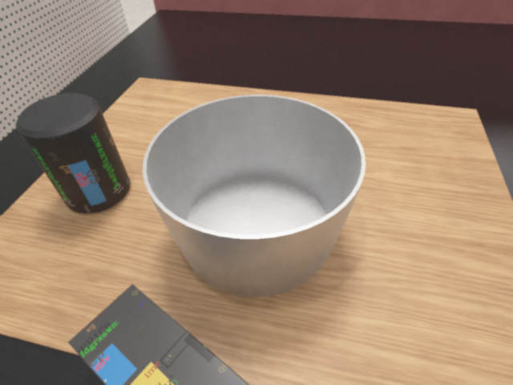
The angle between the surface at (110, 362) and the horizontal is 0°.
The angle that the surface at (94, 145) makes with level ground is 90°.
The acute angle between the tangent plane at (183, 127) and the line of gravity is 4°.
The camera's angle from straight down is 44°.
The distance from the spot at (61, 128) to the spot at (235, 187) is 7 inches.
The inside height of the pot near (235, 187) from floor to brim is 4 inches.
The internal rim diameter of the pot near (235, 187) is 7 inches.
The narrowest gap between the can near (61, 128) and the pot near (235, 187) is 3 inches.
